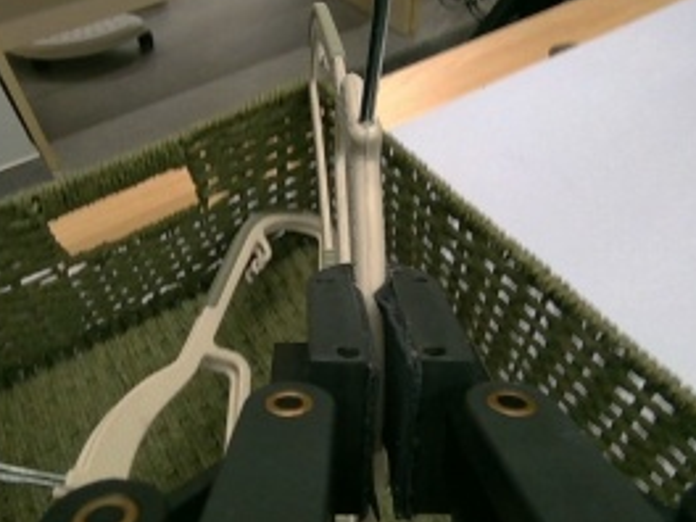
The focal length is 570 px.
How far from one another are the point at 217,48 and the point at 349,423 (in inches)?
75.02

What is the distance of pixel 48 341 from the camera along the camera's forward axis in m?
0.336

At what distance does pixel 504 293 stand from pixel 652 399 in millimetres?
75

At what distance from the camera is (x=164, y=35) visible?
6.144ft

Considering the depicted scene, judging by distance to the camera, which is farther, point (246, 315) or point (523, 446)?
point (246, 315)

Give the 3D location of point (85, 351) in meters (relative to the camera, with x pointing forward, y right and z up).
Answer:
(0.344, -0.164, -0.057)

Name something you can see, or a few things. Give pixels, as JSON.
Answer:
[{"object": "cream hanger", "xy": [362, 214]}]

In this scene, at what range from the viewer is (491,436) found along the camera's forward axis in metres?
0.068

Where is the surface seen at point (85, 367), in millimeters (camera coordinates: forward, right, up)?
(338, -161, -65)

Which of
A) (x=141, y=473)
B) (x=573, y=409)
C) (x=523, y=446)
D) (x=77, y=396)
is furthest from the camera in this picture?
(x=77, y=396)

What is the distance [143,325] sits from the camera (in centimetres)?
35.7

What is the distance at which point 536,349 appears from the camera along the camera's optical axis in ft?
0.863

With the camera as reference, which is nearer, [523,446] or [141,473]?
[523,446]

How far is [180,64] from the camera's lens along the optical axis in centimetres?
174.6

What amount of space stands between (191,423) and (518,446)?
0.925 feet

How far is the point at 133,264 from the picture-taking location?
1.106 ft

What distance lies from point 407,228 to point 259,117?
0.107m

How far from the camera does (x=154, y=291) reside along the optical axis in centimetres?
36.4
